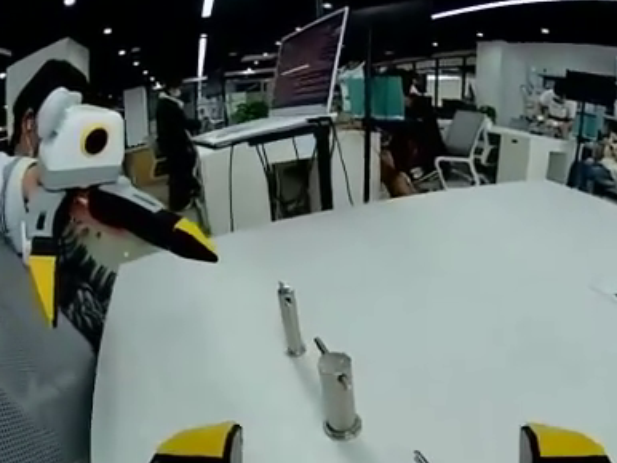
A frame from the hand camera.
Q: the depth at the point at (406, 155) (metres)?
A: 2.22 metres
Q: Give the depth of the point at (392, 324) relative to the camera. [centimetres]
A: 31 centimetres
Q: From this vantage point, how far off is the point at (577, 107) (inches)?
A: 115 inches
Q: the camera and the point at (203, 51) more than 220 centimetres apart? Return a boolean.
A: True
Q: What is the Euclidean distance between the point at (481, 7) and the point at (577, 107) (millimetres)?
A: 2025 millimetres
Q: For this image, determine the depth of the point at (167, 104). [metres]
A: 2.97 metres
